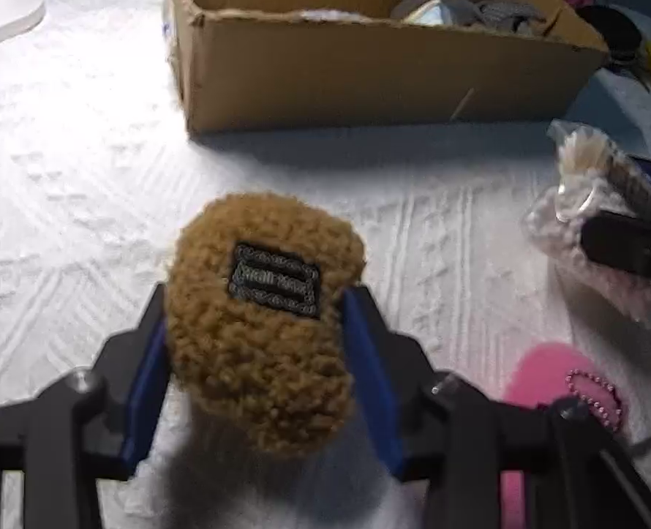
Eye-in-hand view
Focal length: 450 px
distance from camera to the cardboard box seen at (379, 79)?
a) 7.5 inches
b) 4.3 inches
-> a) 7.5 inches
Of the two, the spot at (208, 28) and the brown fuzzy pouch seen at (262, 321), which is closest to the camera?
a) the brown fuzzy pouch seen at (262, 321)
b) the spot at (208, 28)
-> a) the brown fuzzy pouch seen at (262, 321)
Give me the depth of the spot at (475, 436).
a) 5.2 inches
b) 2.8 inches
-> b) 2.8 inches
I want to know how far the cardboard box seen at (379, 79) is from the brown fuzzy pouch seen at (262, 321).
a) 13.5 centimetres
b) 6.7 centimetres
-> a) 13.5 centimetres
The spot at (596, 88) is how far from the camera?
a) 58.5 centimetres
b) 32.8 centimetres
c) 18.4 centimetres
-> b) 32.8 centimetres
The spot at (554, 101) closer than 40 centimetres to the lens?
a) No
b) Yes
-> b) Yes
